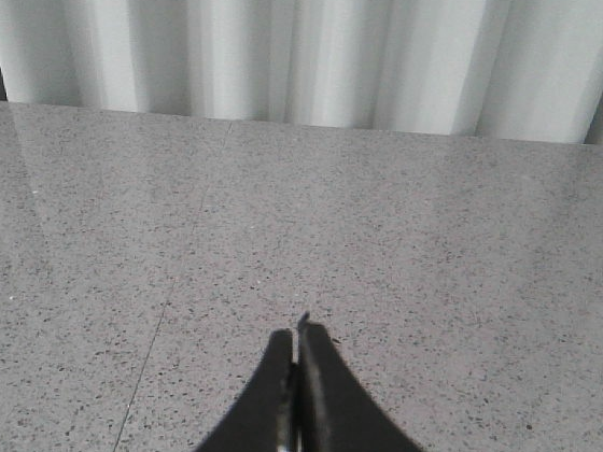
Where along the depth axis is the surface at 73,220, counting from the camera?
~45.9 cm
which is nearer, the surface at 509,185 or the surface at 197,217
The surface at 197,217
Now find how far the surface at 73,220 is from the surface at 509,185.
~43.5 cm
